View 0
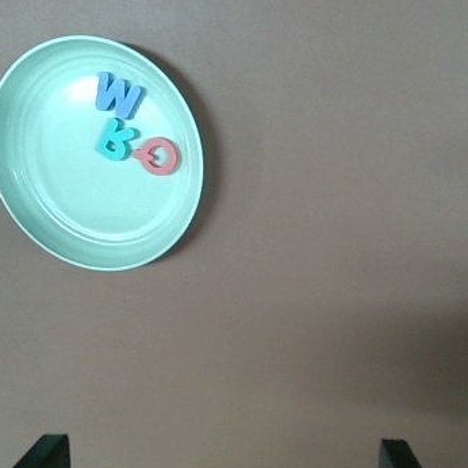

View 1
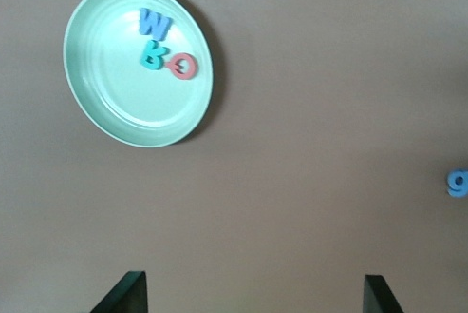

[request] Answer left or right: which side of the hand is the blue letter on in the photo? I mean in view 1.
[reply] left
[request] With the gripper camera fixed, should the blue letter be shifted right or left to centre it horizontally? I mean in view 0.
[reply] right
